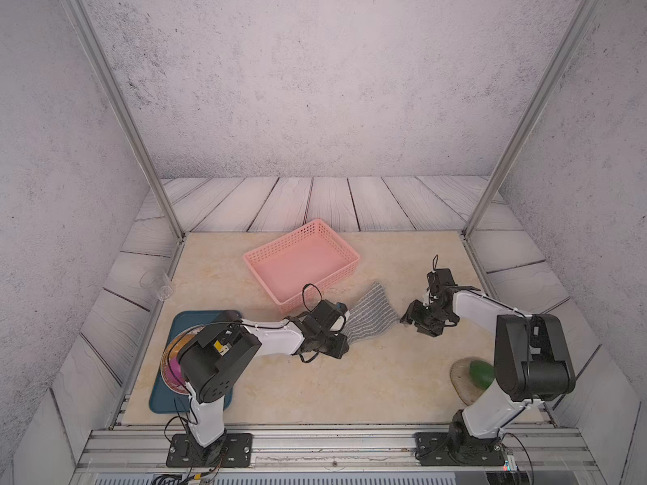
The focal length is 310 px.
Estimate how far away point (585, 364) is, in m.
0.756
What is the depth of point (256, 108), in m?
0.907
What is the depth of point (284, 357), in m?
0.909
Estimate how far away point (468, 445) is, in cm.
65.4
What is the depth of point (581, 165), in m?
0.757
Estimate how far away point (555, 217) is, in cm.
83.7
